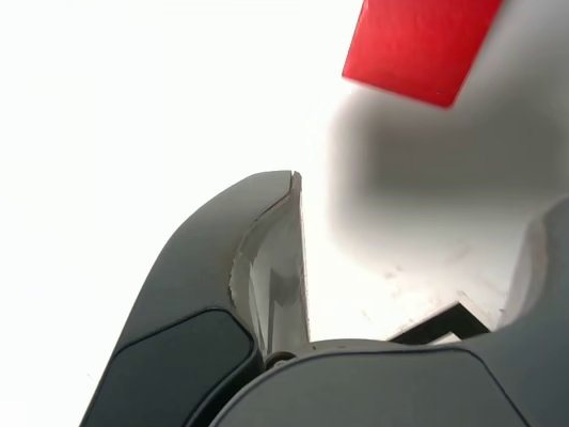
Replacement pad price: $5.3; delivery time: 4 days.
Which is farther from the spot the photo was taken from, the spot at <563, 90> or the spot at <238, 342>?

It would be the spot at <563, 90>.

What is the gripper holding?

Nothing

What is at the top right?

It is a red block, partly cut off by the edge of the picture.

Could you estimate how far the red cube @ <422, 30> is from the camera?

The red cube @ <422, 30> sits about 5.2 in away.

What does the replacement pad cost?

$5.3

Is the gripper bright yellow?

No, the gripper is dark grey.

